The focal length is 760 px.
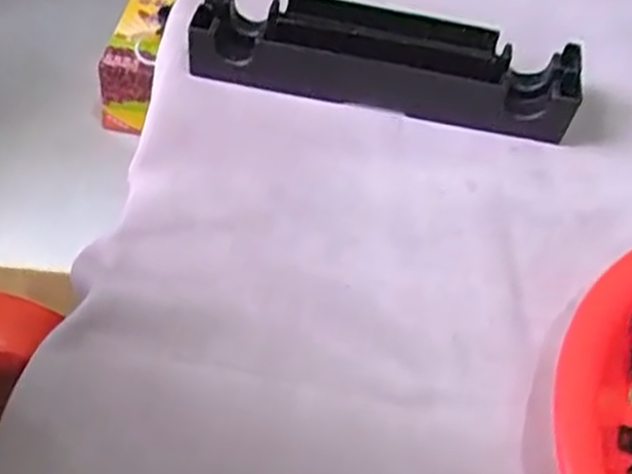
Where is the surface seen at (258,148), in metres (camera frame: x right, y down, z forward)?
(-0.029, -0.044, 0.379)

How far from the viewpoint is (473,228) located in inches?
14.01

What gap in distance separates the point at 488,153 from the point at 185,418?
0.689 feet

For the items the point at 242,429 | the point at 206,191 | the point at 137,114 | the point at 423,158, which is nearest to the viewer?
the point at 242,429

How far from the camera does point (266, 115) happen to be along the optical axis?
40.0 centimetres

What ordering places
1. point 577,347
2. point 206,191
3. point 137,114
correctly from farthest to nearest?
point 137,114
point 206,191
point 577,347

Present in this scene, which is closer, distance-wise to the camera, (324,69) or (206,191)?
(206,191)

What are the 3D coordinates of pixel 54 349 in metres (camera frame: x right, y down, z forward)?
(-0.103, 0.044, 0.291)

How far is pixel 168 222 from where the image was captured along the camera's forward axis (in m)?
0.337

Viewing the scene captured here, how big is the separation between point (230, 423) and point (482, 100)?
215 millimetres

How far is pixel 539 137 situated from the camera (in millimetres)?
405

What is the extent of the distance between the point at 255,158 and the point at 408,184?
2.94 inches

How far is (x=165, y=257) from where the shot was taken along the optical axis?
1.049 feet

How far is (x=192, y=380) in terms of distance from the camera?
28.4 cm

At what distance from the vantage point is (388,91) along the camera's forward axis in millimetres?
401

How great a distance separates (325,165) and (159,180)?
0.082 metres

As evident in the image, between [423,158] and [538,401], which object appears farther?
[423,158]

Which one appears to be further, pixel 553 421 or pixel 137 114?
pixel 137 114

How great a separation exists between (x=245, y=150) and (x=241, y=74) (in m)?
0.055

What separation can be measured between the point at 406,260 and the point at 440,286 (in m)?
0.020

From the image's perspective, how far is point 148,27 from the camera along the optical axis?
3.813 ft

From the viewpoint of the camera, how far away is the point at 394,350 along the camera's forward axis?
29.8 cm

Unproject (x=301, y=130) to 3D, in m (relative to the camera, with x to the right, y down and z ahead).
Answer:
(-0.008, -0.054, 0.395)
